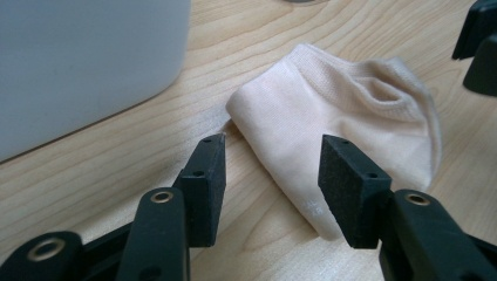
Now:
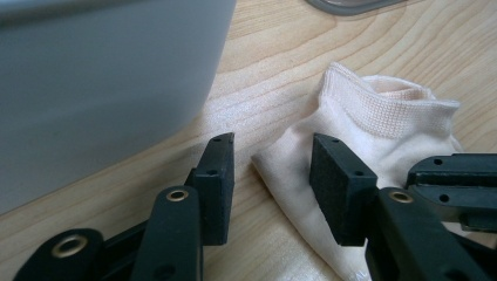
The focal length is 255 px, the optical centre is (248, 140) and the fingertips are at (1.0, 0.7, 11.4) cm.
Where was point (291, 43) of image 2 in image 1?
[253, 25]
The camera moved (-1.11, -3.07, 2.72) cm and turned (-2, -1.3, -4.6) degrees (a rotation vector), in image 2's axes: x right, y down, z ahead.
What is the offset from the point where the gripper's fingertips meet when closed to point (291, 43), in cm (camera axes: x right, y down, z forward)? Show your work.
Same point in image 1: (253, 25)
Lens distortion: small
Corrected for the turn = (253, 25) rotated by (2, 1.3, 4.6) degrees = (269, 15)
Parallax in y = 15 − 43 = -28 px
Pixels from centre = 15 − 140 = -125 px
Depth = (focal length × move down − pixels from centre × move ahead) / parallax = (255 × (-3.07) − (-125) × 2.72) / (-28) = (-782.85 − (-340)) / (-28) = -442.85 / (-28) = 15.8 cm
Right of the camera = (x − centre x) × depth / focal length = (291 − 248) × 15.8 / 255 = 2.7 cm
Down from the camera = (y − centre y) × depth / focal length = (43 − 140) × 15.8 / 255 = -6.0 cm
From the fingertips = (right, down, depth) − fingertips = (2.7, -6.0, 15.8) − (1.0, 0.7, 11.4) = (1.7, -6.7, 4.4) cm
If I closed now, would that point be between the fingertips? no
